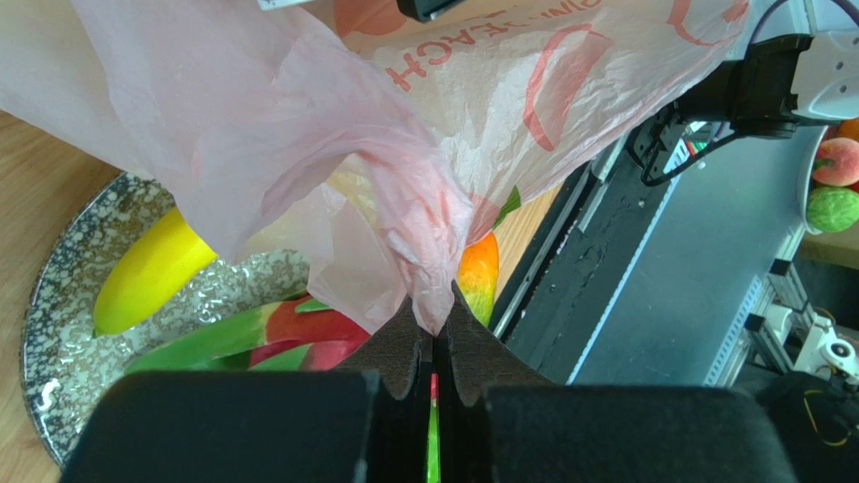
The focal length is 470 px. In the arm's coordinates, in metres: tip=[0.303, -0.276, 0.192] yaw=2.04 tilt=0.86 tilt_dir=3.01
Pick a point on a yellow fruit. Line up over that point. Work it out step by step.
Yellow fruit: at (170, 253)
Where the gripper would land: (282, 212)
Gap right in the image ≈ -0.067 m
Gap up in the image ≈ -0.010 m
Image right, in the arm's axes = (cos(yaw), sin(yaw)) = (cos(2.04), sin(2.04)) = (-0.452, 0.892)
Image up, in the arm's axes = (-sin(yaw), cos(yaw)) = (-0.892, -0.452)
Move = gap right * image right + gap up * image up = -0.067 * (-0.452, 0.892) + (-0.010) * (-0.892, -0.452) = (0.039, -0.055) m
New position = tip + move = (0.303, -0.276) + (0.039, -0.055) = (0.342, -0.331) m
Length of the move = sqrt(0.039^2 + (-0.055)^2) = 0.067 m
Lined up before moving (within 0.02 m)? 0.067 >= 0.02, so no
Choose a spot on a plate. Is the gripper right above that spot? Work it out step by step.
Plate: at (75, 364)
Where the gripper would land: (282, 212)
Gap right in the image ≈ -0.114 m
Gap up in the image ≈ -0.069 m
Image right, in the arm's axes = (cos(yaw), sin(yaw)) = (cos(2.04), sin(2.04)) = (-0.452, 0.892)
Image up, in the arm's axes = (-sin(yaw), cos(yaw)) = (-0.892, -0.452)
Move = gap right * image right + gap up * image up = -0.114 * (-0.452, 0.892) + (-0.069) * (-0.892, -0.452) = (0.113, -0.070) m
New position = tip + move = (0.303, -0.276) + (0.113, -0.070) = (0.416, -0.346) m
Length of the move = sqrt(0.113^2 + (-0.070)^2) = 0.133 m
Lined up (within 0.02 m)? 0.133 >= 0.02, so no
